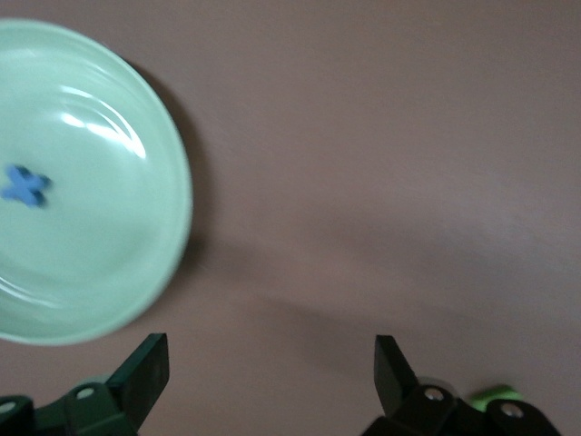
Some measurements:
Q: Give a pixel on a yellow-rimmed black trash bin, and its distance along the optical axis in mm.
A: This image doesn't seem to have a yellow-rimmed black trash bin in it.
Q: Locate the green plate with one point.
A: [110, 226]
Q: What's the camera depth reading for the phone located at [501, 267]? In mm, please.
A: I can't answer that: there isn't a phone in the photo.
